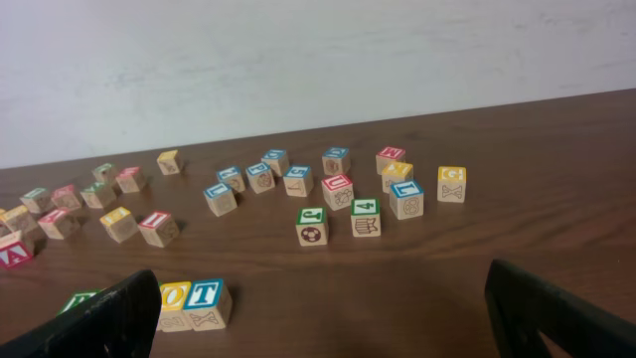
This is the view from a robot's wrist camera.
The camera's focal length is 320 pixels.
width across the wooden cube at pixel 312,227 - 3.2 cm
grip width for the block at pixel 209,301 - 4.1 cm
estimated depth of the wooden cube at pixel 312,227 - 33.8 cm
